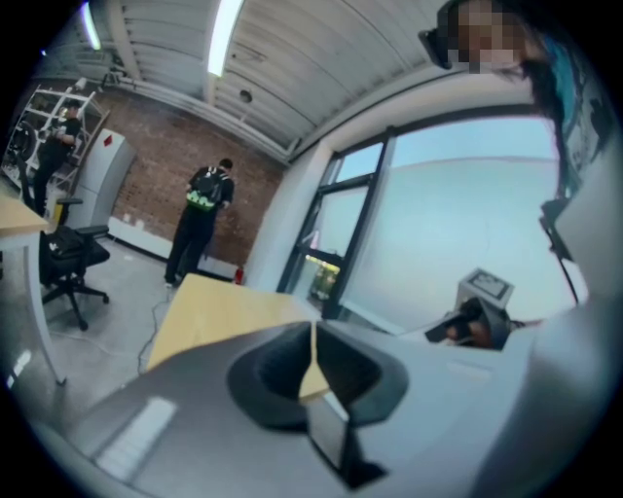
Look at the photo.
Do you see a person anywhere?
Yes

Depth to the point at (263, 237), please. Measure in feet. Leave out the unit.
7.6

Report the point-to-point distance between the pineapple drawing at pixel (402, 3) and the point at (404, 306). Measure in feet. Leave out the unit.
Not in this picture

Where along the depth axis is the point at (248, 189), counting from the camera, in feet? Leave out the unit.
8.2

